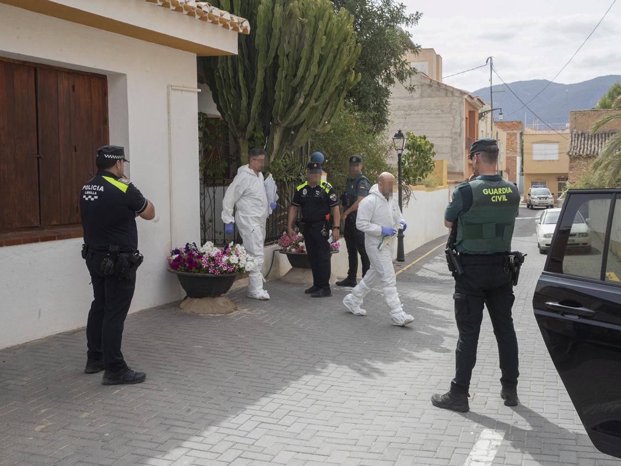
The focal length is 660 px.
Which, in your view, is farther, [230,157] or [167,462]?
[230,157]

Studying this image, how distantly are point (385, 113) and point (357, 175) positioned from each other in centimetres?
858

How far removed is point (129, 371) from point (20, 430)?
112 cm

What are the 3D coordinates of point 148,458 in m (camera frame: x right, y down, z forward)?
(-1.00, 1.39, 4.07)

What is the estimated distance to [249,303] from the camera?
8.78 meters

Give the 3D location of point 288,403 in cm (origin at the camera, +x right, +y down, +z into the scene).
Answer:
(-17, 133, 513)

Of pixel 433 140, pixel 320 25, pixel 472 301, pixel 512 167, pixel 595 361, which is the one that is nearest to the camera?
pixel 595 361

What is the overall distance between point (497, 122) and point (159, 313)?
208 feet

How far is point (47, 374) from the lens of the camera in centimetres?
560

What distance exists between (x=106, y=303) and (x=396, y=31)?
1427cm

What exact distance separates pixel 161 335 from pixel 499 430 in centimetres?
375

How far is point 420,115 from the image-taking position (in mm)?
36505

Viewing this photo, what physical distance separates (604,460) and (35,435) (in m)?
3.64

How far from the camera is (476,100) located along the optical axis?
3891 cm

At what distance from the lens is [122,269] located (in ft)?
17.1

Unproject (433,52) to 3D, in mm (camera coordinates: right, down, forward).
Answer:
(8053, -11782, 43038)

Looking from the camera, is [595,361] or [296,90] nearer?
[595,361]

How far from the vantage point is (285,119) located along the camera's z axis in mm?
10609

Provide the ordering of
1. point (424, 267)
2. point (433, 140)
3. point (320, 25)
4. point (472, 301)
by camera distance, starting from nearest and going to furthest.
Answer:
point (472, 301) < point (320, 25) < point (424, 267) < point (433, 140)

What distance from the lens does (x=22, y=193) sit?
22.4ft

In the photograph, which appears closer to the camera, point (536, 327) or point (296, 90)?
point (536, 327)

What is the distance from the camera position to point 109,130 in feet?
25.8

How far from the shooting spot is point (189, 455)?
4.14m
